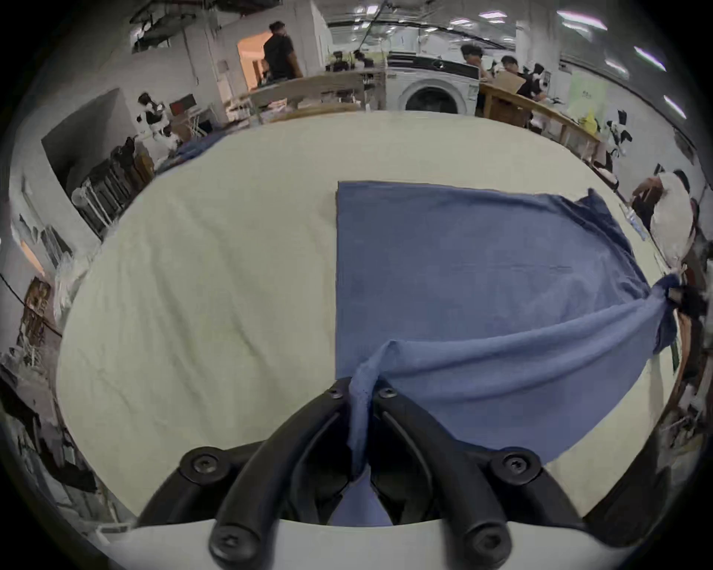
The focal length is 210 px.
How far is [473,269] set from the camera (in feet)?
0.62

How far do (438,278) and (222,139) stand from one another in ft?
3.17

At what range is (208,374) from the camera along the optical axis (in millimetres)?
150

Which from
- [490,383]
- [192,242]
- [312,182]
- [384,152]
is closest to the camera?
[490,383]

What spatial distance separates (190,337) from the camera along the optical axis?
16.9 cm

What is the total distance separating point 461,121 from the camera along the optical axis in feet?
1.86

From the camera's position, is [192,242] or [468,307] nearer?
[468,307]

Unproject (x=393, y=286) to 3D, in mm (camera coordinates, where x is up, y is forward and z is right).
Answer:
(-1, 186, 32)

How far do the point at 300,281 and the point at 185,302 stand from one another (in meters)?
0.14

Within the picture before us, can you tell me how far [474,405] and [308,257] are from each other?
0.20 metres

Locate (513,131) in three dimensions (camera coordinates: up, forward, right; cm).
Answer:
(65.7, 57.1, 66.2)

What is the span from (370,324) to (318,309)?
48mm

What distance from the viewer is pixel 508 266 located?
19.0cm

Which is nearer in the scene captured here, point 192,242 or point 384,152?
point 192,242

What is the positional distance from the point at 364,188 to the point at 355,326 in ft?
0.61

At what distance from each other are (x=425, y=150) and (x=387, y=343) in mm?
418

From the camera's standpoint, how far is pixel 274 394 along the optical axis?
0.14m

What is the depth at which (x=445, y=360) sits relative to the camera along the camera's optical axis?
0.12 metres

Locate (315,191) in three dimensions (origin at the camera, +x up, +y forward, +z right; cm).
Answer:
(13.9, 28.8, -6.2)

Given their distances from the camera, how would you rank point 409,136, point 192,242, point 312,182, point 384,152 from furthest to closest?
point 409,136 > point 384,152 > point 312,182 > point 192,242

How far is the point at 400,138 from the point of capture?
417mm

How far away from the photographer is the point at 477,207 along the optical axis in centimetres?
23.8

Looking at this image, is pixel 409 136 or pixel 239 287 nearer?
pixel 239 287
